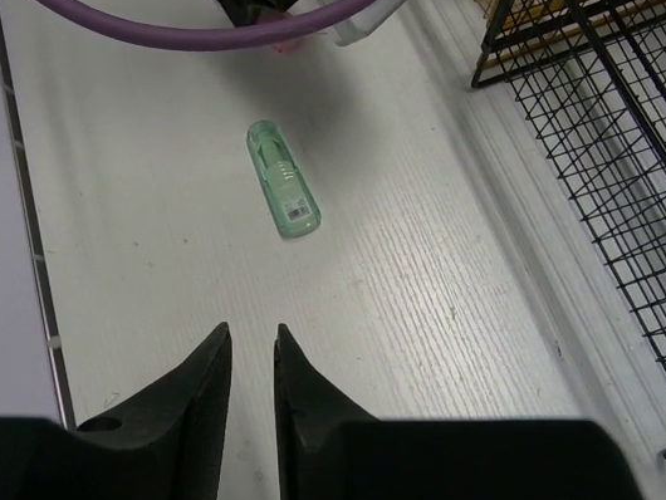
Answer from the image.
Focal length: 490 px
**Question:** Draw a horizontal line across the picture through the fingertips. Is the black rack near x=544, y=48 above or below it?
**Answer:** Above.

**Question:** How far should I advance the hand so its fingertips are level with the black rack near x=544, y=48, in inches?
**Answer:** 9.4 in.

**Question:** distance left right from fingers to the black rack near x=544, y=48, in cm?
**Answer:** 18.2 cm right.

